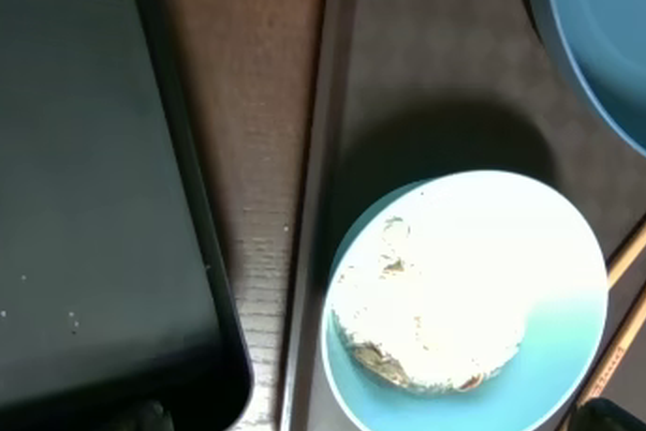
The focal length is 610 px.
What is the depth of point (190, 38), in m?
0.232
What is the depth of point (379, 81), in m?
0.252
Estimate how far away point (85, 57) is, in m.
0.222
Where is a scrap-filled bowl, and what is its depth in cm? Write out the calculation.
Location: (469, 282)
Edges: (324, 307), (603, 322)
Apparent size = √((603 - 324)² + (322 - 307)²) = 279 px
Physical size ≈ 11.6 cm
Distance from the camera = focal length × physical size / apparent size = 610 × 11.6 / 279 = 25.4 cm
